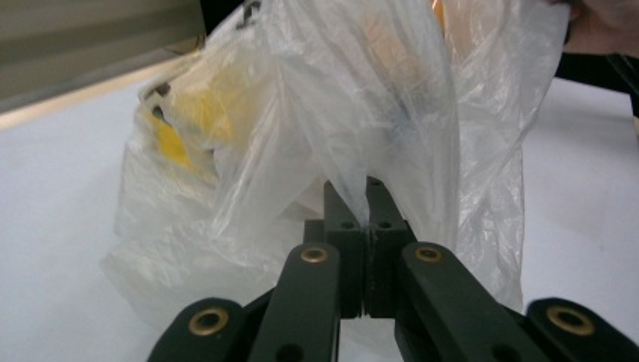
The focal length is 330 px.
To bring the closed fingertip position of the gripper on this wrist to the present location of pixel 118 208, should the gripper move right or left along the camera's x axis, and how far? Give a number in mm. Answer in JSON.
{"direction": "left", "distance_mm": 149}

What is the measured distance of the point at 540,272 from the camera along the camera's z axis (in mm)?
219

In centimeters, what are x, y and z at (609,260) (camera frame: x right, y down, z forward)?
(20.8, 5.7, 23.1)

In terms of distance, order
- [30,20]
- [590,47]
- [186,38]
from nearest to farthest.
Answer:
[590,47] → [30,20] → [186,38]

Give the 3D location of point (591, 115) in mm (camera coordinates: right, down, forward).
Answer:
(336, -80, 397)

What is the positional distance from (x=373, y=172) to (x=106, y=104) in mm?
333

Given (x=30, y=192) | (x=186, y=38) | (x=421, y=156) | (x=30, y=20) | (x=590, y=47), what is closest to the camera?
(x=421, y=156)

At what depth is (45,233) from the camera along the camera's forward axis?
0.21 metres

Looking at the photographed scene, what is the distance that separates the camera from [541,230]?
0.25 metres

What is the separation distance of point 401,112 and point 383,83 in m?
0.01

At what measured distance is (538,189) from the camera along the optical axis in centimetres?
28.5

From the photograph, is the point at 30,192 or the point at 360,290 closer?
the point at 360,290

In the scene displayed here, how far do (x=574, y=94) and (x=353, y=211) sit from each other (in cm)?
50.8

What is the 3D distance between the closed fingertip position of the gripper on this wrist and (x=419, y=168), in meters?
0.03

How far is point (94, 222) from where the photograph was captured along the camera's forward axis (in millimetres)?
221

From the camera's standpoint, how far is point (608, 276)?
219 mm

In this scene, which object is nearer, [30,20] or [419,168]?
[419,168]

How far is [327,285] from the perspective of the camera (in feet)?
0.20

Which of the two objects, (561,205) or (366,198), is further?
(561,205)

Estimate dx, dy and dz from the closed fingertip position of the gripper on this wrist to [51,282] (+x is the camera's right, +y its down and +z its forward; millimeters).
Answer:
(-164, 53, 74)

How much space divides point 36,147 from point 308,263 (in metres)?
0.32

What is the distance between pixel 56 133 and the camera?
290 millimetres

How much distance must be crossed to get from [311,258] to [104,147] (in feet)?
0.93

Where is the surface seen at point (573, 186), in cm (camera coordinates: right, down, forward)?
(23.0, 0.5, 29.1)

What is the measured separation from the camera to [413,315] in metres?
0.07

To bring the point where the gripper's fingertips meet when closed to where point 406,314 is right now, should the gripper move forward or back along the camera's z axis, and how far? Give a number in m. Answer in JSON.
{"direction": "back", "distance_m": 0.042}

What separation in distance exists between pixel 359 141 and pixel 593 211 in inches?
10.64
